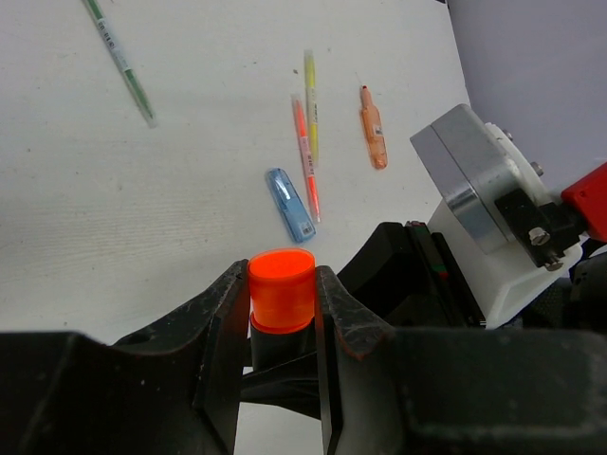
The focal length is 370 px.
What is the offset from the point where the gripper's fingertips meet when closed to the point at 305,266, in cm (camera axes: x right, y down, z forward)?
(0.9, -0.3, -1.1)

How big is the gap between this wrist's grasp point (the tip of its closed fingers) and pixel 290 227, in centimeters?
26.1

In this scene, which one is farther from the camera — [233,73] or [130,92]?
[233,73]

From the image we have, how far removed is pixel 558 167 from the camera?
2.062 feet

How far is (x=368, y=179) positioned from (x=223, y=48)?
0.236 metres

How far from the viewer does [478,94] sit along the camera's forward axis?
0.717 meters

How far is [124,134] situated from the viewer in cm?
33.0

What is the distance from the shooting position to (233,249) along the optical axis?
1.219 feet

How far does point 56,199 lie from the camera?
11.55 inches

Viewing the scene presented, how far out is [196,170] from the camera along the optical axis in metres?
0.363

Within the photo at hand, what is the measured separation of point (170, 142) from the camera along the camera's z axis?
1.155ft

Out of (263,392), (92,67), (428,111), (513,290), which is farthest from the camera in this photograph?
(428,111)

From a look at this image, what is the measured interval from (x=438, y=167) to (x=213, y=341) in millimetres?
91

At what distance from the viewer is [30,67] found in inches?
11.70

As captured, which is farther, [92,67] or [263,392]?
[92,67]

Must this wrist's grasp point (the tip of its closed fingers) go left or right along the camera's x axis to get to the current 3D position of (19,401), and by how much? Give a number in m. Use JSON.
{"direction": "left", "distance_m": 0.018}

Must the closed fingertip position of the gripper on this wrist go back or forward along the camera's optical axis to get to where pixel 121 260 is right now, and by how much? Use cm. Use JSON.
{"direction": "forward", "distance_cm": 16.4}

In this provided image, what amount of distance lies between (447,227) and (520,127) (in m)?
0.634

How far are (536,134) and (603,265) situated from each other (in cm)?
59.9

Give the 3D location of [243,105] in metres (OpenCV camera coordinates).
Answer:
(-0.058, -0.136, 0.402)

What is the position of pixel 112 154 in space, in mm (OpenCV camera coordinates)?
(-160, -67, 322)

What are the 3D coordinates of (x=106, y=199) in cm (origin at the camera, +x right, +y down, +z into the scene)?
(-16.1, -2.7, 31.4)

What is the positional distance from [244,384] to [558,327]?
0.506 feet

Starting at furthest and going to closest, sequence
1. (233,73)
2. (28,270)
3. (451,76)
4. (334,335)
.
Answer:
1. (451,76)
2. (233,73)
3. (28,270)
4. (334,335)

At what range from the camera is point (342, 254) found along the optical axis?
449 millimetres

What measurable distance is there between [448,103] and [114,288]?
0.584m

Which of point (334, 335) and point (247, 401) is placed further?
point (247, 401)
